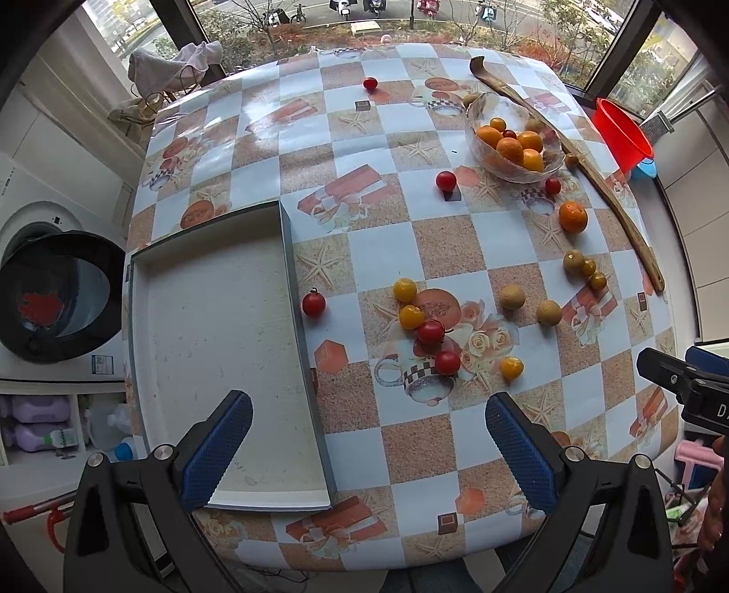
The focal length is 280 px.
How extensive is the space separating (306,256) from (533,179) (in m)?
0.261

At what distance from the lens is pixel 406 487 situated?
0.233 metres

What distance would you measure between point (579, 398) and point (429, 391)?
18.0cm

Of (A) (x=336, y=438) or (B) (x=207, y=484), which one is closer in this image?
(B) (x=207, y=484)

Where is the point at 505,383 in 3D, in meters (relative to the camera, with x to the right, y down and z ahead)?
(0.136, 0.070, 0.245)

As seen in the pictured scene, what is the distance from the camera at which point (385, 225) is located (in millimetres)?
276

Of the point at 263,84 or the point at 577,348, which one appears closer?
the point at 577,348

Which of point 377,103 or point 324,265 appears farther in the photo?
point 377,103

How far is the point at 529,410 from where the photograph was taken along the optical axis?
0.783ft

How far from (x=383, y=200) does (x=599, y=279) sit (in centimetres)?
26.3

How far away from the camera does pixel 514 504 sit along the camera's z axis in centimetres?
21.5

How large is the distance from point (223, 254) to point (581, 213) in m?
0.406

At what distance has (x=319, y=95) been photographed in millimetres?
315

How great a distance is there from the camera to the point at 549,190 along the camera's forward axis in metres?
0.268

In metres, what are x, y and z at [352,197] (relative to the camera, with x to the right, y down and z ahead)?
(-0.015, -0.122, 0.283)

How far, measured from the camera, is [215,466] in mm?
73

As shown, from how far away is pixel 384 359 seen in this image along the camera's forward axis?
255mm

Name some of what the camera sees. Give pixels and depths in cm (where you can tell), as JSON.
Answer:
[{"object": "shallow white tray", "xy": [205, 329], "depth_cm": 26.2}, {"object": "washing machine", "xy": [49, 292]}, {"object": "single red tomato", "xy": [314, 304], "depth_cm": 24.9}]
